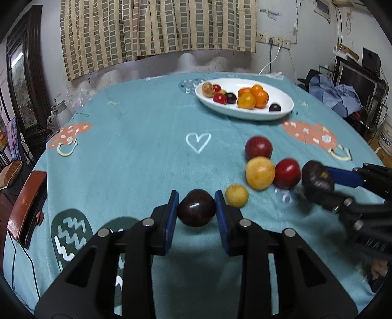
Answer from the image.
Width-wise, the dark plum at x=196, y=207 comes in at 27 mm.
In this image, the depth of the teal patterned cloth at x=137, y=152 is roughly 233 mm.
